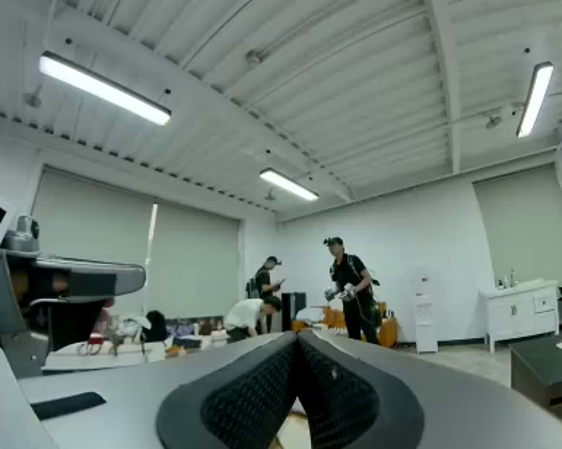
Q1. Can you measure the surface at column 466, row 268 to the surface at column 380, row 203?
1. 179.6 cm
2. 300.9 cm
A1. 1.

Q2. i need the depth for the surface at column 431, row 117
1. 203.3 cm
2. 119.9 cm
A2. 1.

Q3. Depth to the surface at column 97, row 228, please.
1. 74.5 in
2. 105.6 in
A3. 2.

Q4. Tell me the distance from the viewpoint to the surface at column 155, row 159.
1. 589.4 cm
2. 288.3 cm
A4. 2.

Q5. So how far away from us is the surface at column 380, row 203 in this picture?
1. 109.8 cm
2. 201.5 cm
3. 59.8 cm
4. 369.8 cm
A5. 4.

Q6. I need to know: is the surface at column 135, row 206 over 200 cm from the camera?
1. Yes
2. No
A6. 1.

